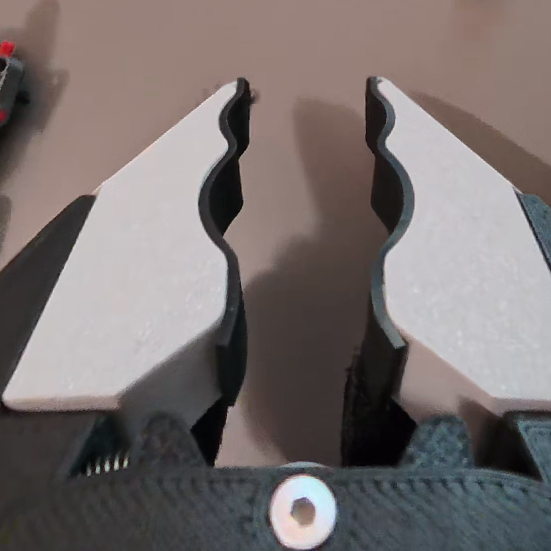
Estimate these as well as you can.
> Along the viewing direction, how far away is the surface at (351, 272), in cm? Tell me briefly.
The estimated depth of the surface at (351, 272) from the camera is 16.1 cm.
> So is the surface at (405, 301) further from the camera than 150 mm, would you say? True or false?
False
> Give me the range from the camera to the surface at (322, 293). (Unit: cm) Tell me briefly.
From where the picture was taken, the surface at (322, 293) is about 16.3 cm away.
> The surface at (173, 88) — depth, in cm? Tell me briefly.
Along the camera's viewing axis, the surface at (173, 88) is 17.7 cm out.
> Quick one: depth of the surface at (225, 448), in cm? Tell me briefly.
The surface at (225, 448) appears at a camera distance of 16.9 cm.
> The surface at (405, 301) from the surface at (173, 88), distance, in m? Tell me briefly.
The surface at (405, 301) and the surface at (173, 88) are 0.133 m apart.
